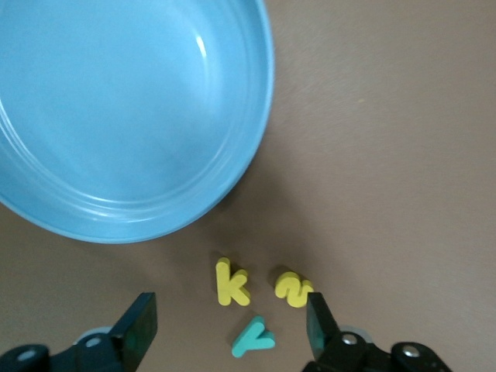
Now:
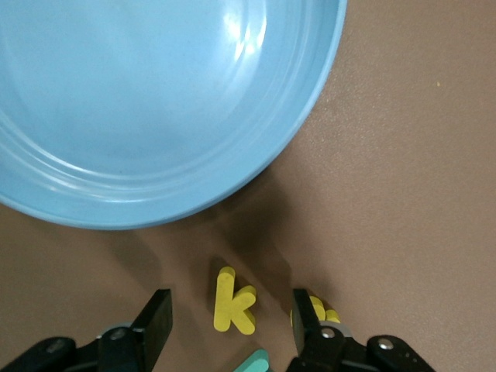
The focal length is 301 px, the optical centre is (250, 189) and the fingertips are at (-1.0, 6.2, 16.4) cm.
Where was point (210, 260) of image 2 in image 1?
[210, 252]
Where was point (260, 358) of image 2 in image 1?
[257, 322]
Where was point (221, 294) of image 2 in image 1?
[220, 278]
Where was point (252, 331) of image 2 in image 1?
[248, 302]
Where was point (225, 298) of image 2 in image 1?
[224, 281]
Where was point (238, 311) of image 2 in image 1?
[235, 289]
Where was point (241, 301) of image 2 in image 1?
[236, 282]
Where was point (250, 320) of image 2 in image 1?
[245, 294]
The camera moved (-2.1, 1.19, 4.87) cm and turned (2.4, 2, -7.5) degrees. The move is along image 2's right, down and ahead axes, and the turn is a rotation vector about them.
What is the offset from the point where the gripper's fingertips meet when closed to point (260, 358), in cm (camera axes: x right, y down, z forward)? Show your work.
In image 1: (257, 322)
Lens distortion: small
With the camera's turn undone = (257, 322) rotated by (-2.4, -2, 7.5) degrees = (228, 337)
Shift in x = 228 - 260 = -32 px
Pixels from centre = 228 - 250 = -22 px
Depth = (focal length * move right - pixels from centre * move ahead) / shift = (301 * (-2.1) - (-22) * 4.87) / (-32) = (-632.1 - (-107.14)) / (-32) = -524.96 / (-32) = 16.4 cm
Right of the camera = (x - centre x) * depth / focal length = (260 - 250) * 16.4 / 301 = 0.5 cm
Down from the camera = (y - centre y) * depth / focal length = (358 - 189) * 16.4 / 301 = 9.2 cm
Offset = (right, down, depth) - fingertips = (0.5, 9.2, 16.4) - (-1.0, 6.2, 16.4) = (1.5, 3.0, 0.0) cm
Would the fingertips close on that exact spot? no
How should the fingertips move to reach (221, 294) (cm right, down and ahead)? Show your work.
In image 1: (220, 278)
Lens distortion: small
With the camera's turn undone = (220, 278) rotated by (-2.4, -2, 7.5) degrees = (196, 287)
Shift in x = 196 - 221 = -25 px
Pixels from centre = 196 - 250 = -54 px
Depth = (focal length * move right - pixels from centre * move ahead) / shift = (301 * (-2.1) - (-54) * 4.87) / (-25) = (-632.1 - (-262.98)) / (-25) = -369.12 / (-25) = 14.8 cm
Right of the camera = (x - centre x) * depth / focal length = (221 - 250) * 14.8 / 301 = -1.4 cm
Down from the camera = (y - centre y) * depth / focal length = (294 - 189) * 14.8 / 301 = 5.2 cm
Offset = (right, down, depth) - fingertips = (-1.4, 5.2, 14.8) - (-1.0, 6.2, 16.4) = (-0.4, -1.0, -1.6) cm
Would the fingertips close on that exact spot? maybe
